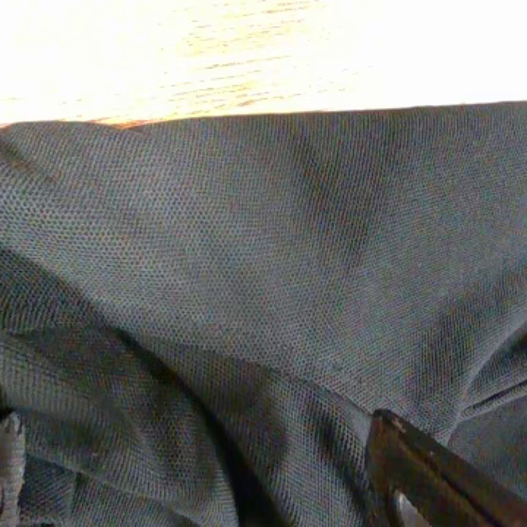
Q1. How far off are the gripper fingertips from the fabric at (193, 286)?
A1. approx. 37 millimeters

